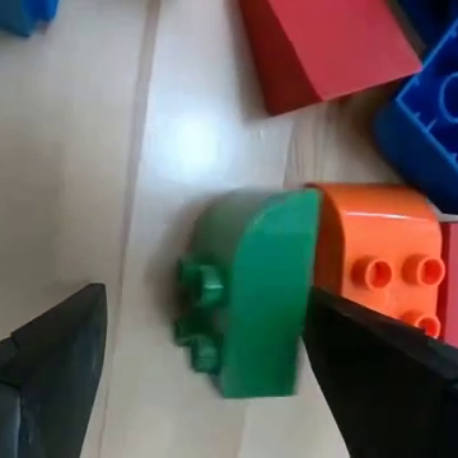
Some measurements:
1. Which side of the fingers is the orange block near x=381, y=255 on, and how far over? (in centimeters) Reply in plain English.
I need to move sideways to line up with the orange block near x=381, y=255, and the move is 5 centimeters right.
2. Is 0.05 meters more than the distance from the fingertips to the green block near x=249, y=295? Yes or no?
Yes.
